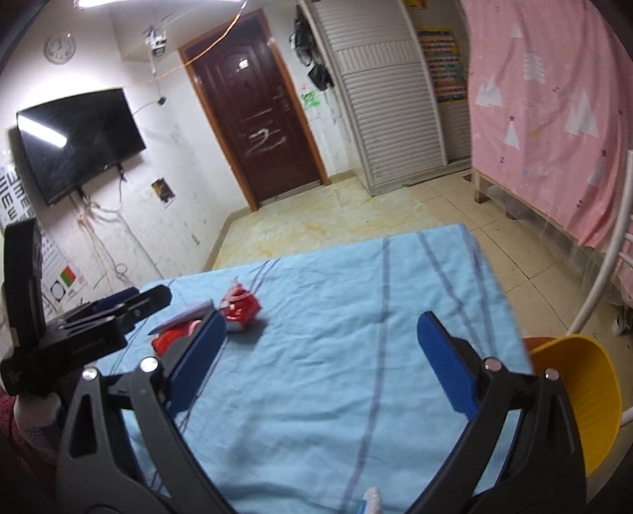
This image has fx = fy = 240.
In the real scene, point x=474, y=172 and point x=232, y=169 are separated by 7.2ft, point to point.
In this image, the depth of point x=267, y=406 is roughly 0.5ft.
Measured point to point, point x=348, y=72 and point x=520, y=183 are 4.4ft apart.
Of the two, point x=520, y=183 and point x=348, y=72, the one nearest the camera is point x=520, y=183.
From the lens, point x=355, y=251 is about 0.9ft away.
